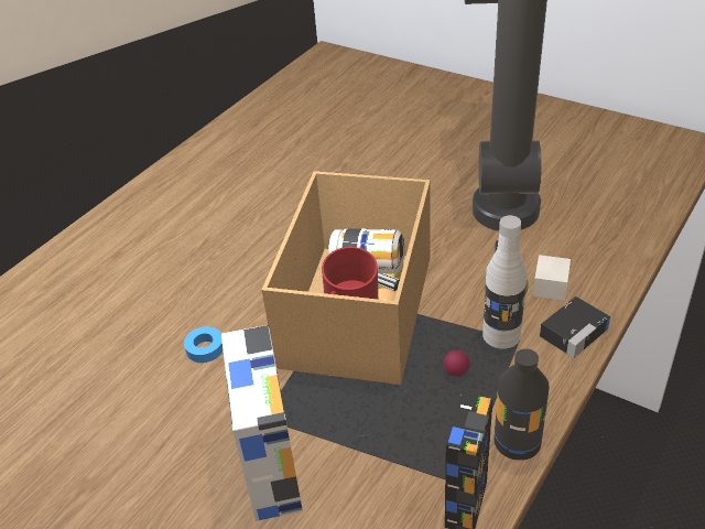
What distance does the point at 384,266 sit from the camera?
1334 millimetres

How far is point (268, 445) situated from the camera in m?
1.012

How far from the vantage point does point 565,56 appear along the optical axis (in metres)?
1.805

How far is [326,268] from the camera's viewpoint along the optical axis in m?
1.280

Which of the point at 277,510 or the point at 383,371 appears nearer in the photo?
the point at 277,510

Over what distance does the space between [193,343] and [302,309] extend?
235mm

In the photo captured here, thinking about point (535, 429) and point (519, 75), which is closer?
point (535, 429)

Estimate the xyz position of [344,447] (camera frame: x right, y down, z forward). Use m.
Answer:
(-0.012, 0.263, 1.191)

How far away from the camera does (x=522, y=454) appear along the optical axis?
114.9cm

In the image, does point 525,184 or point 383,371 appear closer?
point 383,371

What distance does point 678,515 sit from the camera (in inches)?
80.60

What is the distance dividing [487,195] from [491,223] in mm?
59

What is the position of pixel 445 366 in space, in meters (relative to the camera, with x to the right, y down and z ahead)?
(0.141, 0.155, 1.263)

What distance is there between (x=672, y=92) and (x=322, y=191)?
799mm

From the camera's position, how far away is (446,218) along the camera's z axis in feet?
5.158

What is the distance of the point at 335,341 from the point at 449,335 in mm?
210

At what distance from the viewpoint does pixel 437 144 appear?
1.762 m
